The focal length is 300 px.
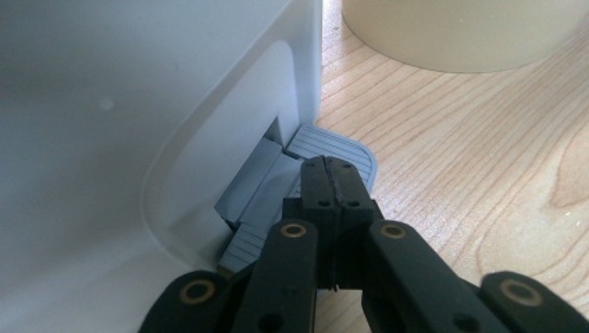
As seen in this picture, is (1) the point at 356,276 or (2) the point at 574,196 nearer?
(1) the point at 356,276

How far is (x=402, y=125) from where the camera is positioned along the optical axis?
0.142 m

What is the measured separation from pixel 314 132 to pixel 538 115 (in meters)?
0.104

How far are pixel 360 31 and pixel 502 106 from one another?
0.084 m

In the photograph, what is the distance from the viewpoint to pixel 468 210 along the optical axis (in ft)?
0.388

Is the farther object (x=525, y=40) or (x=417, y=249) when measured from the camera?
(x=525, y=40)

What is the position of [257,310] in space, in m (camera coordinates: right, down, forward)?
(-0.006, 0.023, 0.049)

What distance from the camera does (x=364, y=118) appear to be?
0.146 meters

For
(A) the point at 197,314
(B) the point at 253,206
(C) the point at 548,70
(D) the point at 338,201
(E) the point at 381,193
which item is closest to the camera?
(A) the point at 197,314

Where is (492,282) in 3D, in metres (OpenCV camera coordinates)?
(0.037, 0.022, 0.056)

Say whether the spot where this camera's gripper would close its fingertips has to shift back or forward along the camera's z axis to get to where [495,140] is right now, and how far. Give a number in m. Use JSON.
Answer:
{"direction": "forward", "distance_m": 0.020}

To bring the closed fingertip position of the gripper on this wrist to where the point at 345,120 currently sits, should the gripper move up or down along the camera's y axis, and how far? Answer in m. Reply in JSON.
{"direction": "up", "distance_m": 0.030}

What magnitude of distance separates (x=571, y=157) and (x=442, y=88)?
6.1cm

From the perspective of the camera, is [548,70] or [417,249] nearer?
[417,249]

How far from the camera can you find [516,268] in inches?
4.18

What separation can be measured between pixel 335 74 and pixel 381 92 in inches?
1.06

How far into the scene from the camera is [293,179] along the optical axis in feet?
0.347

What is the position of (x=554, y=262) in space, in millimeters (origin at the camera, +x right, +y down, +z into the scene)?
(92, 34, 106)

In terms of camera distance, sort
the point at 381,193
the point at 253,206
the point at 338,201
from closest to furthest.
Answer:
1. the point at 338,201
2. the point at 253,206
3. the point at 381,193

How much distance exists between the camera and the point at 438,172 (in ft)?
0.420

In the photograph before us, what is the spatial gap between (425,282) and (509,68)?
0.149 metres

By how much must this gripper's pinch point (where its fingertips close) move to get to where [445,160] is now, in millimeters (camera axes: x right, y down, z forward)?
(56, -10, 17)

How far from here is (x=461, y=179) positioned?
12.5 centimetres

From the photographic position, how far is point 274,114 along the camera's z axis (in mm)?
105

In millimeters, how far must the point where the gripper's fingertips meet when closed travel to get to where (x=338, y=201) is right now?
35

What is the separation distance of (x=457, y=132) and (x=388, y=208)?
52 millimetres

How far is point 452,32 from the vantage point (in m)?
0.138
